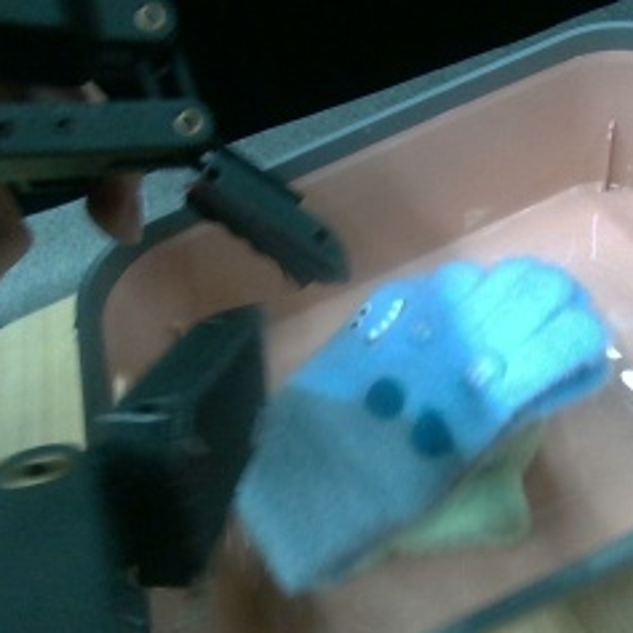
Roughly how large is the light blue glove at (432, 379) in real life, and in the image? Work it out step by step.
True size ≈ 12.6 cm
Endpoints: (243, 520), (569, 278)
Apparent size = sqrt((569 - 243)^2 + (520 - 278)^2) = 406 px
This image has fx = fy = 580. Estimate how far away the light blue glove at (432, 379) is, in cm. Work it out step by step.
Distance = focal length * true size / apparent size = 580 * 12.6 / 406 = 18.0 cm
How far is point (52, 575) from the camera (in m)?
0.05
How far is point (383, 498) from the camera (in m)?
0.17
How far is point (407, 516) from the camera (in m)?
0.17
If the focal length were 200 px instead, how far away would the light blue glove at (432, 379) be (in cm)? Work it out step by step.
Distance = focal length * true size / apparent size = 200 * 12.6 / 406 = 6.2 cm
